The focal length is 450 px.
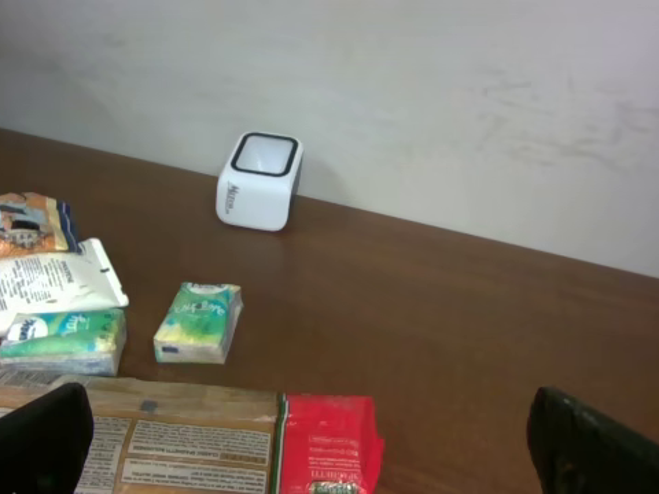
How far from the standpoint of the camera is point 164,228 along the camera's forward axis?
0.522 m

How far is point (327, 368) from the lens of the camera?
35.6 centimetres

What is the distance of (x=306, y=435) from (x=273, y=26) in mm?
516

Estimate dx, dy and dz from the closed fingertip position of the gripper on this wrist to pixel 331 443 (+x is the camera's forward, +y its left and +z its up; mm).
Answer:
(158, -6, -77)

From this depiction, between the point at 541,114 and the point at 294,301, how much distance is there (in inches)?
14.66

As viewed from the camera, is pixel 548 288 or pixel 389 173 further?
pixel 389 173

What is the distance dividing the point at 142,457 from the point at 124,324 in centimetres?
13.8

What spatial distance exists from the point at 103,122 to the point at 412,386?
0.645 meters

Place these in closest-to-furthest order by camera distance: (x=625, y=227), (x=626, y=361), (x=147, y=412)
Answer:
(x=147, y=412), (x=626, y=361), (x=625, y=227)

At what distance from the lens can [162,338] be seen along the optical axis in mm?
322

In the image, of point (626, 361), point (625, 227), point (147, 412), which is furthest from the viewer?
point (625, 227)

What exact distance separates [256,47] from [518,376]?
1.661 ft

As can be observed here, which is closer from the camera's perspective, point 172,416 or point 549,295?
point 172,416

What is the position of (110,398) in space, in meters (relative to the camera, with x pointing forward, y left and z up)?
(0.255, 0.129, -0.089)

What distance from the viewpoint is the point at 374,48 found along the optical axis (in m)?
0.559

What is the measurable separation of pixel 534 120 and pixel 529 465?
40.1cm

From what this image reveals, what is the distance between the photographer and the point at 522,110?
1.786ft

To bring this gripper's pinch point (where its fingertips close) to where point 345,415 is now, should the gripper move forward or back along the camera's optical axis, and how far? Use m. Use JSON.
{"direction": "forward", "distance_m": 0.179}

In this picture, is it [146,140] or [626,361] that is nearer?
[626,361]

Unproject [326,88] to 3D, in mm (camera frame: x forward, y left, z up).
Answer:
(594, 5, 212)

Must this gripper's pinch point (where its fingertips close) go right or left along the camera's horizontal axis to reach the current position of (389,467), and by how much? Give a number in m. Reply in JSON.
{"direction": "right", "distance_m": 0.043}

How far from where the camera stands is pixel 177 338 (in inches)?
12.68

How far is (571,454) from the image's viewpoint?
8.2 centimetres

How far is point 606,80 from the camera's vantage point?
0.510 m

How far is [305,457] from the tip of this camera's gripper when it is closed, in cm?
17.0

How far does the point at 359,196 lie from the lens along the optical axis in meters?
0.646

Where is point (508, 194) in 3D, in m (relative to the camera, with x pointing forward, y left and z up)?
(0.590, -0.232, 0.069)
